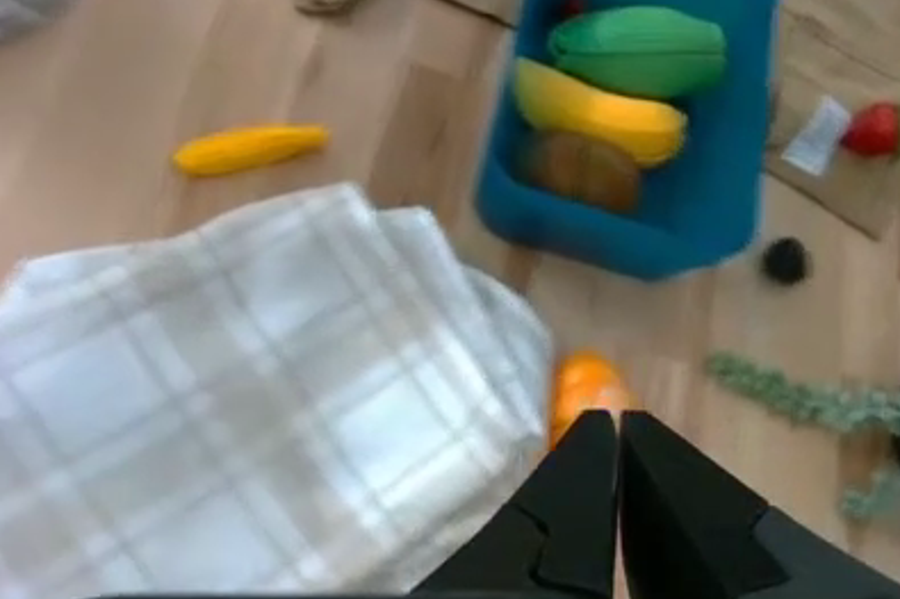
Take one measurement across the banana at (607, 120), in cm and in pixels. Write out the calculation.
Physical size ~ 9.1 cm
Endpoints: (514, 89), (682, 145)
Size in pixels = sqrt((682 - 514)**2 + (145 - 89)**2) = 177 px
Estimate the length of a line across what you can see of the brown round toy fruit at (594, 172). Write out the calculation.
Physical size ~ 5.3 cm
Endpoints: (526, 152), (638, 186)
Size in pixels = sqrt((638 - 526)**2 + (186 - 152)**2) = 117 px
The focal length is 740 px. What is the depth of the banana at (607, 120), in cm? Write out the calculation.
Distance = focal length * physical size / size in pixels = 740 * 9.1 / 177 = 38.0 cm
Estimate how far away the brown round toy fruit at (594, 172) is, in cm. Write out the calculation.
Distance = focal length * physical size / size in pixels = 740 * 5.3 / 117 = 33.5 cm
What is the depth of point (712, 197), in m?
0.363
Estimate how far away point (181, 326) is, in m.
0.273
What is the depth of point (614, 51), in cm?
36.5
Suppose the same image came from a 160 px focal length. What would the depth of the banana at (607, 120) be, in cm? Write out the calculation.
Distance = focal length * physical size / size in pixels = 160 * 9.1 / 177 = 8.2 cm
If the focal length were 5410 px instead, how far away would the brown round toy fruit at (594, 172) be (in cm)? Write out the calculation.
Distance = focal length * physical size / size in pixels = 5410 * 5.3 / 117 = 245.1 cm
